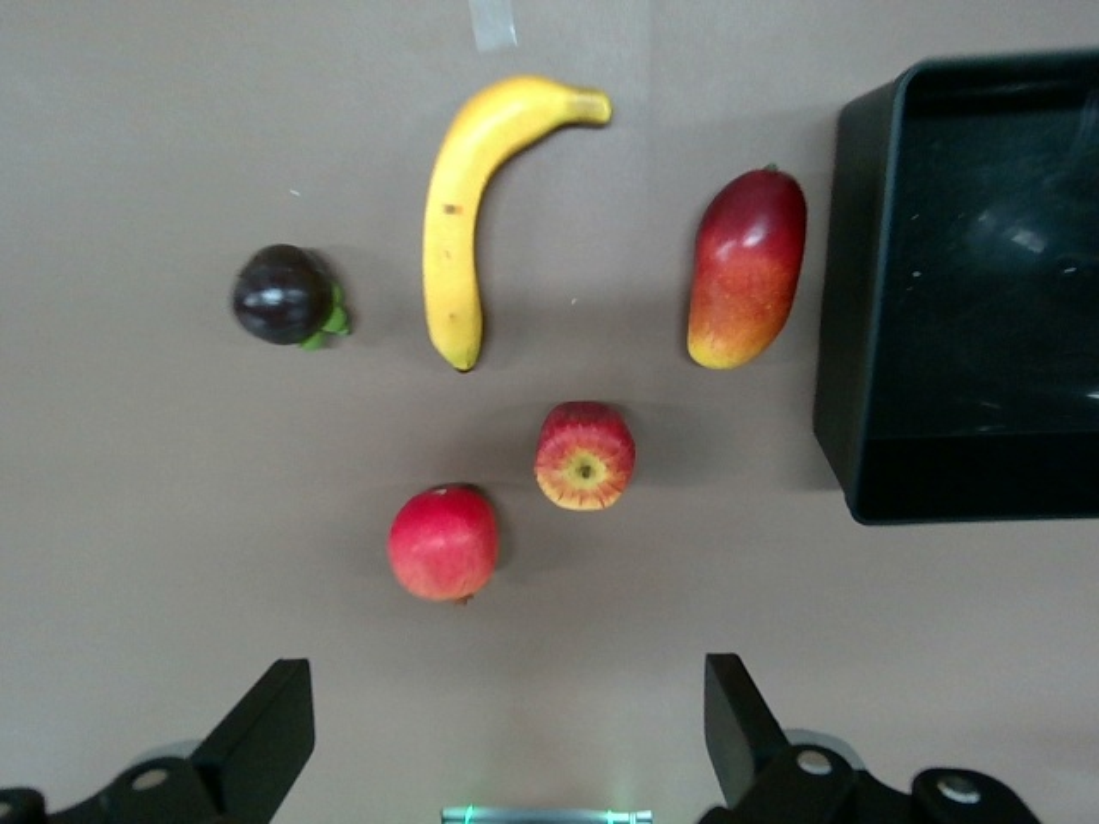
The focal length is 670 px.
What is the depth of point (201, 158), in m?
0.42
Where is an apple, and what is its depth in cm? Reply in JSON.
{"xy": [586, 454], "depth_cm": 42.0}
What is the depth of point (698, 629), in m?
0.54
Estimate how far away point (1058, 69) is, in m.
0.34
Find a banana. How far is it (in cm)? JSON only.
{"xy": [512, 112], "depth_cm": 37.7}
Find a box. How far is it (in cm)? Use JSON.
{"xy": [955, 411], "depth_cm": 46.1}
